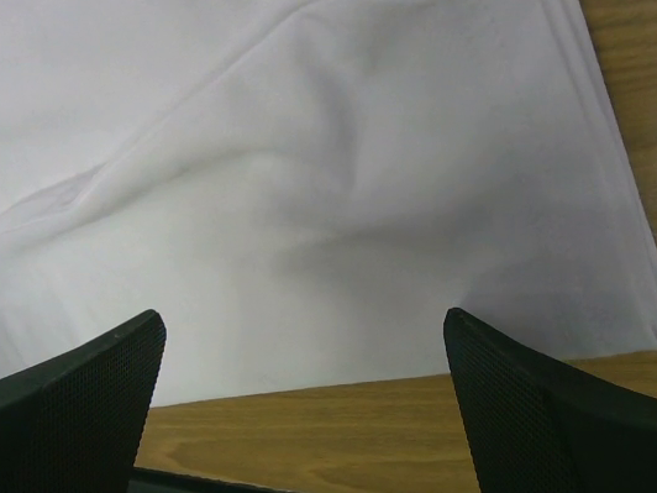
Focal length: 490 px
What distance is pixel x=524, y=45 from the camera at?
Answer:
Approx. 12.1 cm
Pixel x=529, y=8 and pixel x=335, y=50: which one is nearer to the camera?
Answer:
Pixel x=529, y=8
I want to know how far pixel x=429, y=304 is from the camera.
Answer:
Approx. 16.4 cm
Depth ordering question: pixel x=31, y=362 in front of pixel x=504, y=263 relative to the camera?
Answer:
No
Can you tell how far pixel x=393, y=68 is from the camera?
Answer:
Approx. 13.6 cm
